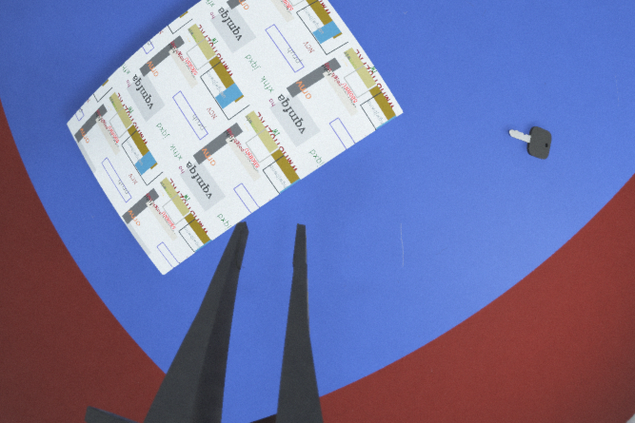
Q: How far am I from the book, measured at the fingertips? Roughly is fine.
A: 12 centimeters
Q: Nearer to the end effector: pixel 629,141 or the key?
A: the key
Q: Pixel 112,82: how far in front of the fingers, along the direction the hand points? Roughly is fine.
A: 12 centimeters
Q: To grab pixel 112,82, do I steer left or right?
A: left
